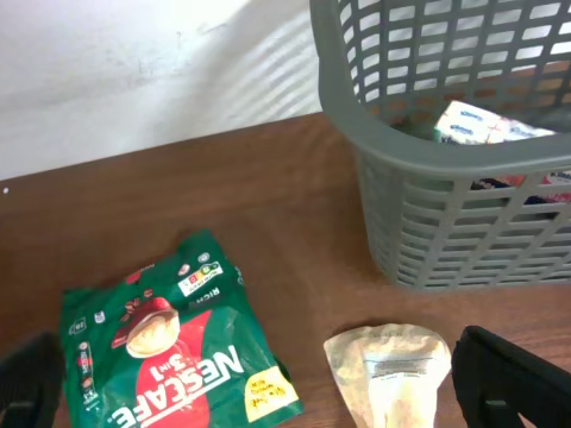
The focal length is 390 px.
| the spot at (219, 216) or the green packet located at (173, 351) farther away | spot at (219, 216) |
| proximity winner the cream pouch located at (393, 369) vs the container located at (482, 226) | container |
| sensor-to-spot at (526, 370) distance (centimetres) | 7.3 |
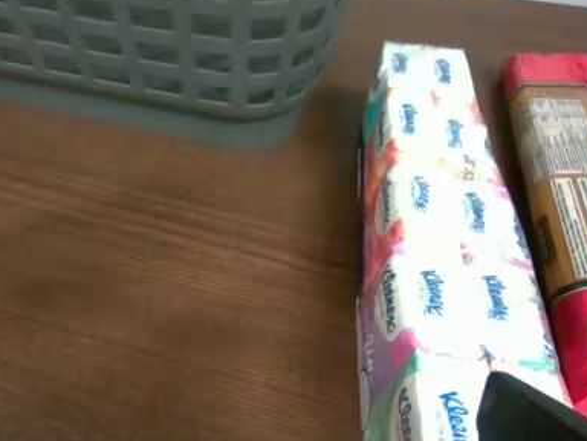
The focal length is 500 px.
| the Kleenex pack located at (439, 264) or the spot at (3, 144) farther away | spot at (3, 144) |
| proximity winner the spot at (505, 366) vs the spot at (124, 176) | spot at (505, 366) |
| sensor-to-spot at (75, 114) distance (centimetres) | 36.2 |
